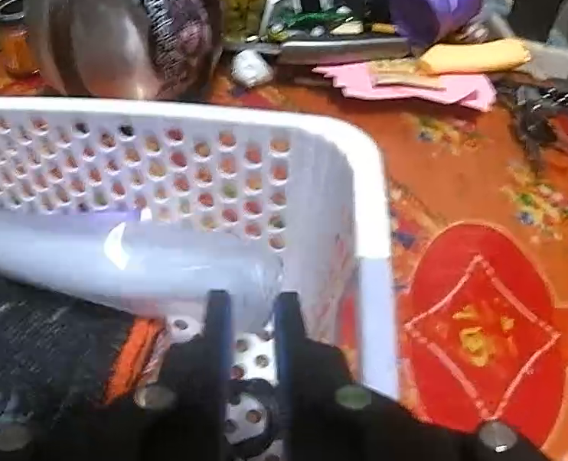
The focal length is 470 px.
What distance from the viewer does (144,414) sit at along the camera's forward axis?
0.253 ft

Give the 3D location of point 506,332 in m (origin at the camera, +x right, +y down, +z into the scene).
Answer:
(0.140, 0.067, 0.268)

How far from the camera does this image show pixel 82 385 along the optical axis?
128 mm

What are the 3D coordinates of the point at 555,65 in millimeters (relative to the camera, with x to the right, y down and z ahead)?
(315, -179, 450)

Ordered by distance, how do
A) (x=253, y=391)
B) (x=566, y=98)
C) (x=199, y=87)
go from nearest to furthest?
(x=253, y=391) → (x=199, y=87) → (x=566, y=98)

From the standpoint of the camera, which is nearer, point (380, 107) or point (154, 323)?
point (154, 323)

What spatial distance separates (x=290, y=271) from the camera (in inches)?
9.79

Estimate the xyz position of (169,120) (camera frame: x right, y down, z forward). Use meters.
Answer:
(-0.049, -0.047, 0.192)

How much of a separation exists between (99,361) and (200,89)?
273 millimetres

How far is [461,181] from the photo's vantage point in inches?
13.75

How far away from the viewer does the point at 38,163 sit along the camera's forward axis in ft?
0.716

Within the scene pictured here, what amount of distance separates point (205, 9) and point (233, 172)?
0.164 metres

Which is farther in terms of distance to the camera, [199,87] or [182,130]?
[199,87]

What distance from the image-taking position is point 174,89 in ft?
1.080

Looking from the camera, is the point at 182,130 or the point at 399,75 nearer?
the point at 182,130

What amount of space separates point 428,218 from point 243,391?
0.181 metres

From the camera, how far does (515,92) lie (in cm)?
41.8

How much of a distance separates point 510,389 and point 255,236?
175mm

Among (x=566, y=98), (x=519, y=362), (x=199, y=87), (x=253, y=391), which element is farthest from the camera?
(x=566, y=98)

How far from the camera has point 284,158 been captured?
0.200 metres

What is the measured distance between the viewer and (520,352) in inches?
10.23

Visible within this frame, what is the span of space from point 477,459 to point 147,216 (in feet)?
0.666

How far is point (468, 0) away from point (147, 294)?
16.99 inches
